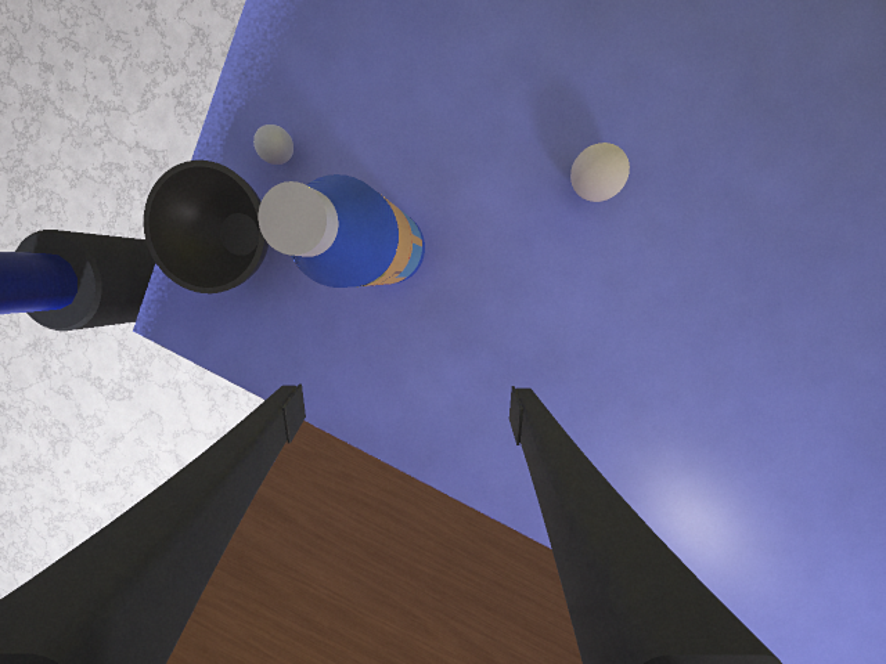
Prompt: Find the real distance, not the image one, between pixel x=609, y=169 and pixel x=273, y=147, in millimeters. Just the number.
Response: 248

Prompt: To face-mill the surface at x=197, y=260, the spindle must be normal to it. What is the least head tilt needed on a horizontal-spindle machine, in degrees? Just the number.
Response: 33

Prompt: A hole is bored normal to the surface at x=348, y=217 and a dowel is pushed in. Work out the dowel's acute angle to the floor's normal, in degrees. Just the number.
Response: 63

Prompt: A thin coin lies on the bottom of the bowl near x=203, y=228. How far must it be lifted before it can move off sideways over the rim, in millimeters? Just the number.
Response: 44

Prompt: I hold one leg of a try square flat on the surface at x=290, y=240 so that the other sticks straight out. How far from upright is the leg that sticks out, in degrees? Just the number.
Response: 0

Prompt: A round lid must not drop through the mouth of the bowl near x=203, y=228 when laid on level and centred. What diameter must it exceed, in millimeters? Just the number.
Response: 88

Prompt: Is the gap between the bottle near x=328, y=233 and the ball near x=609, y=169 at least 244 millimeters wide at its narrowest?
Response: no

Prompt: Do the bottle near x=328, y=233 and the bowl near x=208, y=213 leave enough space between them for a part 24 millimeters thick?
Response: yes

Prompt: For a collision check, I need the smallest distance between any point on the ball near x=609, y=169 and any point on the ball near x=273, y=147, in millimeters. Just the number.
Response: 218

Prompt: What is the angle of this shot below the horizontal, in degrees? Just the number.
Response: 80

